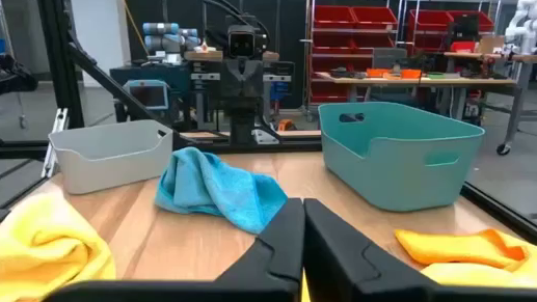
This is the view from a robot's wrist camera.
- For someone behind the camera facing the same way, is the teal basket located at [399, 149] on their left-hand side?
- no
- Relative to the orange cloth located at [521, 269], is steering to the right a move toward or away from it?
- toward
